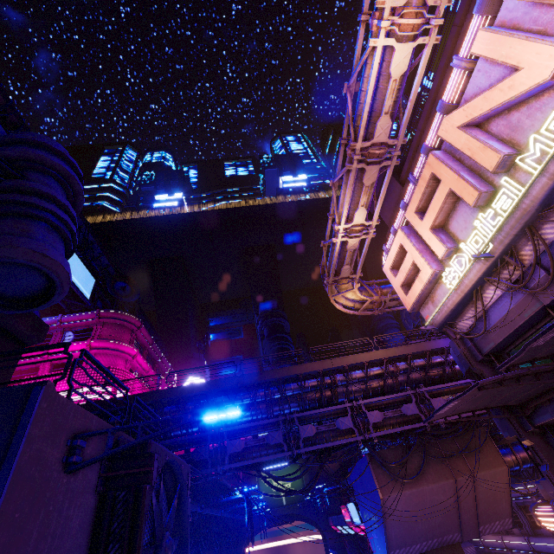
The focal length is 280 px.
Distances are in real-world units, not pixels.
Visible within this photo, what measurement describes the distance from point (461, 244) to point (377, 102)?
7.64 metres

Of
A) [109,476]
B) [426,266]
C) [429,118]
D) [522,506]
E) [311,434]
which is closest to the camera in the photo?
[109,476]

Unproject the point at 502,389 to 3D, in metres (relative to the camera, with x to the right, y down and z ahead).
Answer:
(7.49, 3.75, 9.20)

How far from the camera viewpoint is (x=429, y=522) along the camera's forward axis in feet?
65.6

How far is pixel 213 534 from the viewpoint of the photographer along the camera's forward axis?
2044 cm

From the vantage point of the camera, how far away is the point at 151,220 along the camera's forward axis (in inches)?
2960

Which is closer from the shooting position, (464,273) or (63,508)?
(63,508)

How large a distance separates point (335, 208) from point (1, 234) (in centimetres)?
1515

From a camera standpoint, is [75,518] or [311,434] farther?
[311,434]

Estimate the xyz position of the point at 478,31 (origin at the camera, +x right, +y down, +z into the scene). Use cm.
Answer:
(661, -806, 910)

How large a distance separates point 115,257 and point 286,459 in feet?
226

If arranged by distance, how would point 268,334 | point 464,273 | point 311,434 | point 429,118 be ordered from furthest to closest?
point 268,334 > point 311,434 > point 429,118 > point 464,273

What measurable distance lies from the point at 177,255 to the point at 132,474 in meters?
71.4

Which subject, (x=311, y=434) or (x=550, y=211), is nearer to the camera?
(x=550, y=211)

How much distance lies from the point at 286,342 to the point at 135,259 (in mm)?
44691

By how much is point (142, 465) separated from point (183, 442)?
14.8 m

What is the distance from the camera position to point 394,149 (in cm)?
1418

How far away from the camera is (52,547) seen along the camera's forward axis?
4.55 meters

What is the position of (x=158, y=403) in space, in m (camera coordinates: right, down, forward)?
(-8.33, 8.94, 19.53)

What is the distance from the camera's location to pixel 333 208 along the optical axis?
1856cm

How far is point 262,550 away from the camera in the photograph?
6362cm

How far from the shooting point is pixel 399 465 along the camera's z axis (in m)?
18.7

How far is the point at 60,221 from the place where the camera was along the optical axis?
9367 mm
